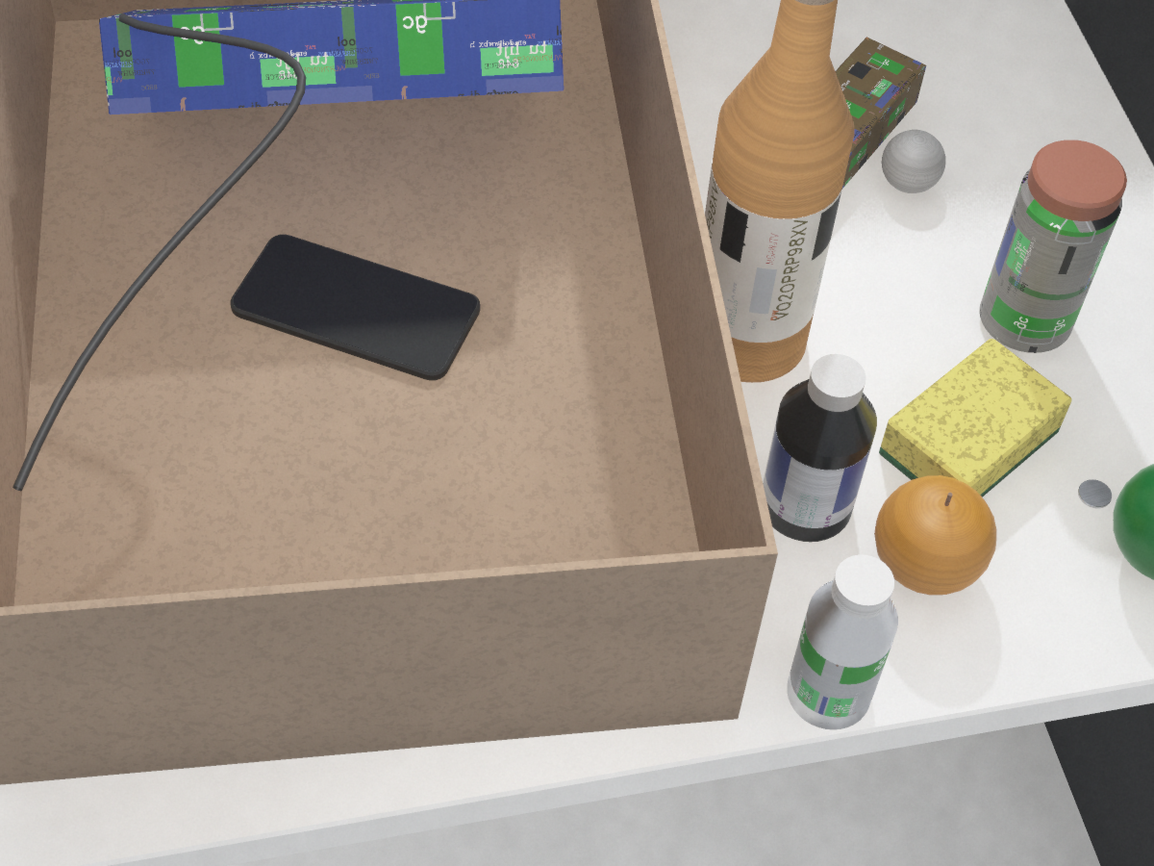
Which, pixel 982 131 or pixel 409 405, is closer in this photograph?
pixel 409 405

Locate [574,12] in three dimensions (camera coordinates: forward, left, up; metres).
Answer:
(1.336, 0.002, 0.308)

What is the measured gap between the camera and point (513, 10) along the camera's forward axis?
1.105 m

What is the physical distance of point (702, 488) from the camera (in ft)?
3.406

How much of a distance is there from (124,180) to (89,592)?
321mm

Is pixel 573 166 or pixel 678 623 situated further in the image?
pixel 573 166

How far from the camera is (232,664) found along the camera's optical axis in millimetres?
891

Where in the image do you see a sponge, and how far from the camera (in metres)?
(976,420), 1.090 metres

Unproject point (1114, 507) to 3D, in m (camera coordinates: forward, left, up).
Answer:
(1.099, -0.324, -0.045)

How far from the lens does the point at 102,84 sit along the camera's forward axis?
127.2 centimetres

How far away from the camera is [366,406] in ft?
3.663

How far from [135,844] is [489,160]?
1.726ft

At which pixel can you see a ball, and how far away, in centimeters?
(914, 161), 121.3 centimeters

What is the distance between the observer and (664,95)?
107.0cm

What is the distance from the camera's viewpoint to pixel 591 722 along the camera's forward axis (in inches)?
38.83

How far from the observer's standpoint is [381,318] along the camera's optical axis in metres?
1.147

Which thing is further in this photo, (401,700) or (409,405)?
(409,405)

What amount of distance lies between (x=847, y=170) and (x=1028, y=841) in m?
0.777

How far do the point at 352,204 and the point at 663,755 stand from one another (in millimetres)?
443
